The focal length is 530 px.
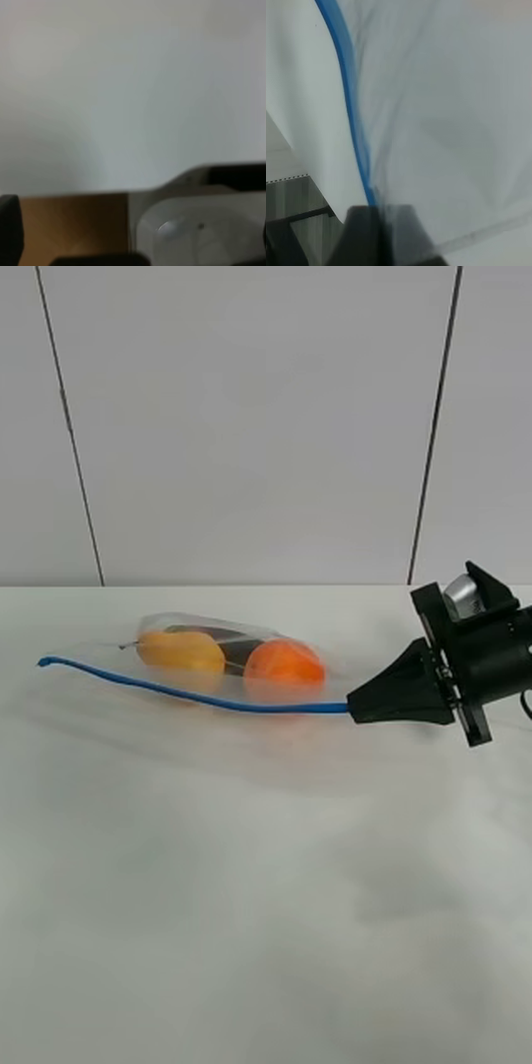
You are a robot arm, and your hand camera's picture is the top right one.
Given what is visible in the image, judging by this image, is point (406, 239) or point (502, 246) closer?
point (406, 239)

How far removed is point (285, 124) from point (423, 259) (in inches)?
21.82

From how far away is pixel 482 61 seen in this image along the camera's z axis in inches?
11.33

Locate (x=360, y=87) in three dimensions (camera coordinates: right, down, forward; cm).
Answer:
(-3.1, -3.7, 42.6)

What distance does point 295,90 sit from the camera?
0.575 meters

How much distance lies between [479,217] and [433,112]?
7.1 centimetres

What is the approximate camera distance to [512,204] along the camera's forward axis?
288 millimetres

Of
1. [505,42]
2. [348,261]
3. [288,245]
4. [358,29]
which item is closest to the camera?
[348,261]

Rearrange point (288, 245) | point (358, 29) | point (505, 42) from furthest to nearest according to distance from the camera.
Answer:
point (288, 245) → point (358, 29) → point (505, 42)

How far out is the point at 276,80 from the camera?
639 mm

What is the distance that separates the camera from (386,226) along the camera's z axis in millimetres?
105

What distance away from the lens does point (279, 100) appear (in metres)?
0.636

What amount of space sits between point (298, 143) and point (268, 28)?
150mm

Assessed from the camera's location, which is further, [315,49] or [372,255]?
[315,49]

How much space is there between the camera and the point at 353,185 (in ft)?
1.541

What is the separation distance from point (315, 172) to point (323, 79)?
113 mm

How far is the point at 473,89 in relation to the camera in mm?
301

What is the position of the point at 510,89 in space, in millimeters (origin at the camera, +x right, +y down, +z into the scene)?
(56, -22, 272)

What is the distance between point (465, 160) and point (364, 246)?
8.93 inches

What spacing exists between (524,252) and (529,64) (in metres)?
0.099

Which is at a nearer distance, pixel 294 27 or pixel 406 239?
pixel 406 239

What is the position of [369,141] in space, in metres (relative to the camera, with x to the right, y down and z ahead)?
(-0.023, 0.007, 0.427)

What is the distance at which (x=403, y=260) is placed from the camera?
0.094 meters
